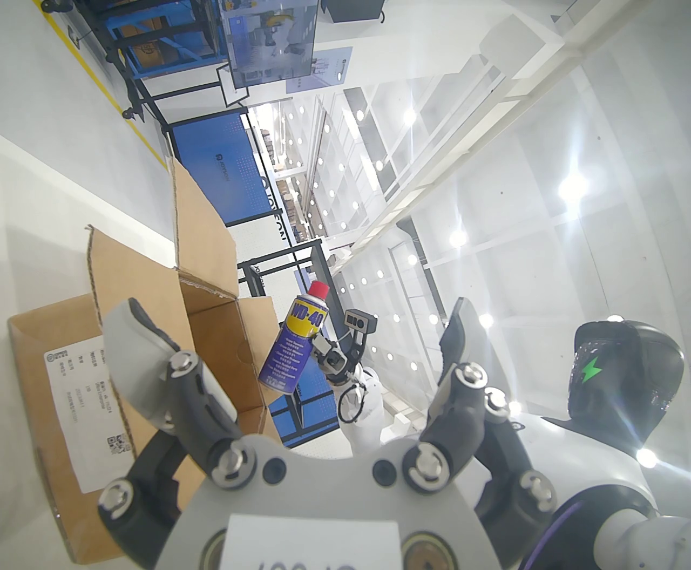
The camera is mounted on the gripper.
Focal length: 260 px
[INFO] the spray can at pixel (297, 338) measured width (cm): 5.8
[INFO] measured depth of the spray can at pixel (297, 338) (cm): 43.3
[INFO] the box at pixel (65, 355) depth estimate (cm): 20.3
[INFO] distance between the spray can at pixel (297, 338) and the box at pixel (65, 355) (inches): 11.3
